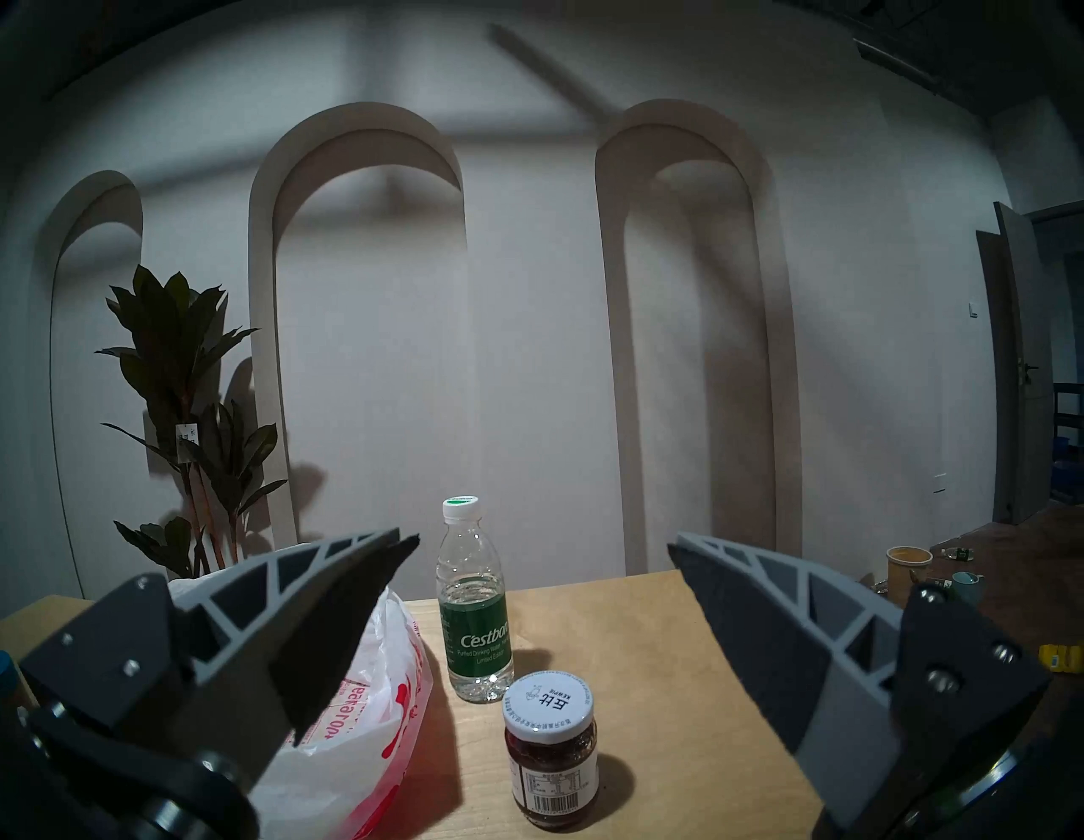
[INFO] width (the bottle seen at (468, 564)): 5.7 centimeters
[INFO] depth to the jar seen at (551, 733): 21.2 centimeters
[INFO] depth at the bottle seen at (468, 564): 35.3 centimeters
